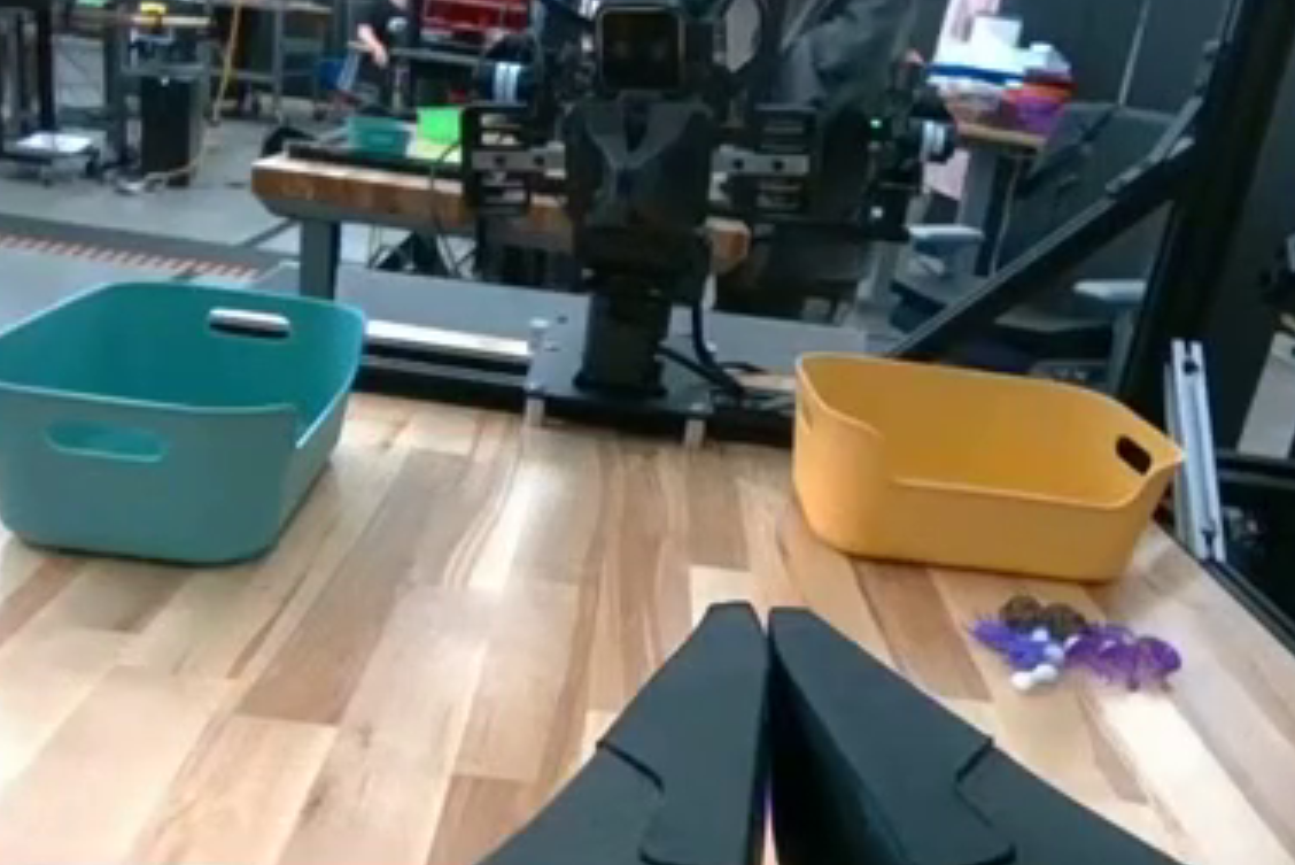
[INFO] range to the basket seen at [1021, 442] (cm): 72.0
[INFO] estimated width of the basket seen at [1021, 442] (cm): 20.1
